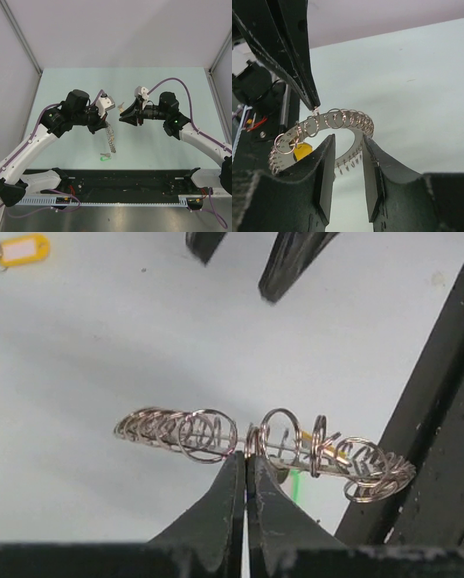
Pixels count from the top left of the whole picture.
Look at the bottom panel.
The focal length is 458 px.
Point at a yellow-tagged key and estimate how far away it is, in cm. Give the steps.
Position in the image: (8, 248)
Edges: (0, 255), (49, 244)
Apparent span = sqrt((49 - 0)^2 + (255 - 244)^2) = 50 px
Actual span ≈ 4.3 cm
Depth = focal length * actual span / apparent span = 458 * 4.3 / 50 = 39.4 cm
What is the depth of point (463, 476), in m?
0.397
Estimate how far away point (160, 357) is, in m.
0.391
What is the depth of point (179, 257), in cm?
39.4
